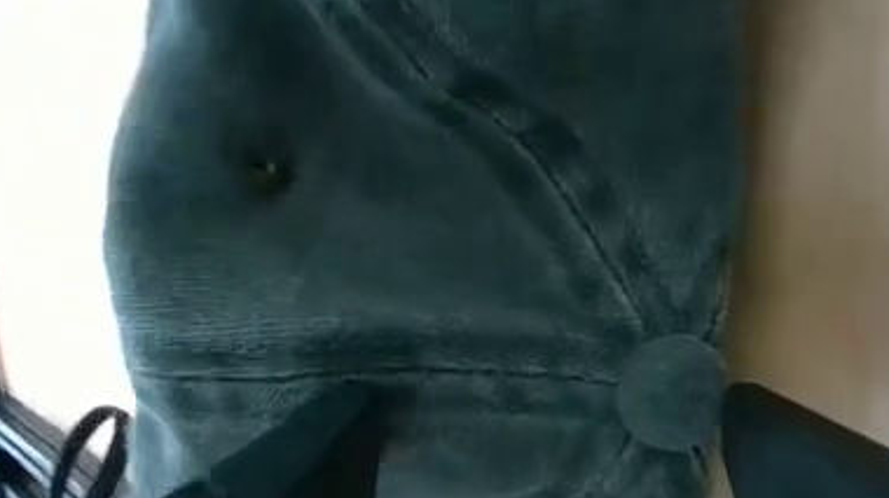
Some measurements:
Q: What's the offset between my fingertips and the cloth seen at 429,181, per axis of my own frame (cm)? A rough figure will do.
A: 2 cm to the left, 3 cm up and 1 cm forward
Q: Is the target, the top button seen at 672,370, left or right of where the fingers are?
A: right
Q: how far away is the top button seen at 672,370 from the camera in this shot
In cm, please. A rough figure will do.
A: around 11 cm
